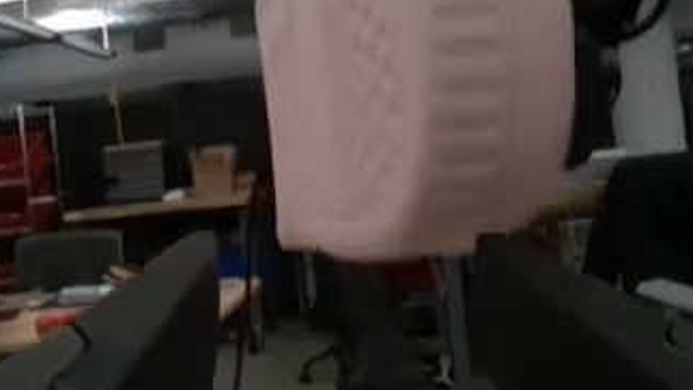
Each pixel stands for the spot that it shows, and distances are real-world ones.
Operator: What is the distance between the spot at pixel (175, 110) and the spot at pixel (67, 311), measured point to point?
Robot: 281 cm
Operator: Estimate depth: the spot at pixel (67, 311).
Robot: 222 cm
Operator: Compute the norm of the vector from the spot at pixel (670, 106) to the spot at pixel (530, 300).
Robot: 509 cm
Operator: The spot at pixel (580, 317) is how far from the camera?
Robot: 8 cm
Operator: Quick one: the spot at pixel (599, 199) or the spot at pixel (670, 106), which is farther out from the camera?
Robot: The spot at pixel (670, 106)
